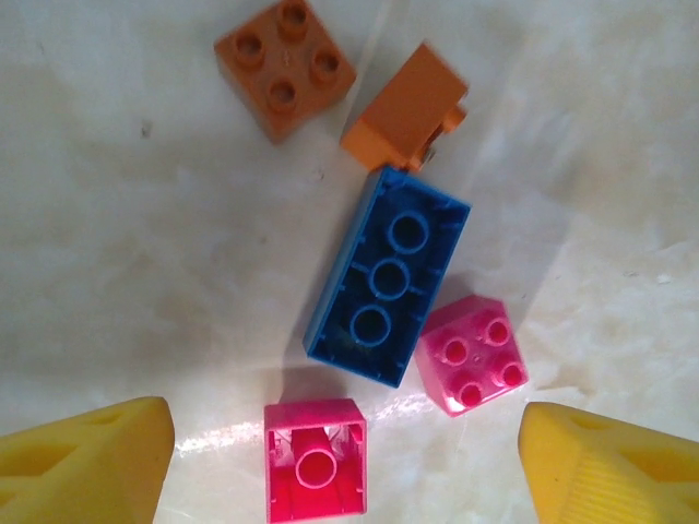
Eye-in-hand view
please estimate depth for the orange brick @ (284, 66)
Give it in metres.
Roughly 0.127 metres from the viewpoint.

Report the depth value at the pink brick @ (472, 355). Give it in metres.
The pink brick @ (472, 355) sits about 0.146 metres away.

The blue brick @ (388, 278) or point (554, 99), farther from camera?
I think point (554, 99).

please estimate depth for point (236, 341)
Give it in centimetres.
Somewhere near 14.9 centimetres.

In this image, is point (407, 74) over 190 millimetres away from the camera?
no

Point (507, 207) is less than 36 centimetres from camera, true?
yes

